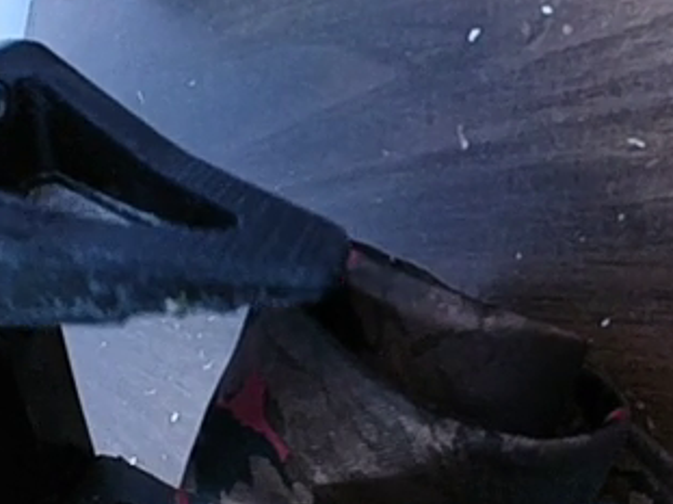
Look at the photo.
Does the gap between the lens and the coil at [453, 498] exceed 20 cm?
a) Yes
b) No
b)
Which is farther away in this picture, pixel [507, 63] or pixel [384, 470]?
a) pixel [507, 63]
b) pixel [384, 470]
a)
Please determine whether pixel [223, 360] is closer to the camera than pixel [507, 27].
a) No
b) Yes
a)
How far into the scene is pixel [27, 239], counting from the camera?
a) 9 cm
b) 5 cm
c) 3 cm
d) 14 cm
a)
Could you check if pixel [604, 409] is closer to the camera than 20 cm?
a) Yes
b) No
a)
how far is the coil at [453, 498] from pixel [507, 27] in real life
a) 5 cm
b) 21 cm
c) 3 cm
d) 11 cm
d)
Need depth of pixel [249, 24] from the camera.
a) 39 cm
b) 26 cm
b)
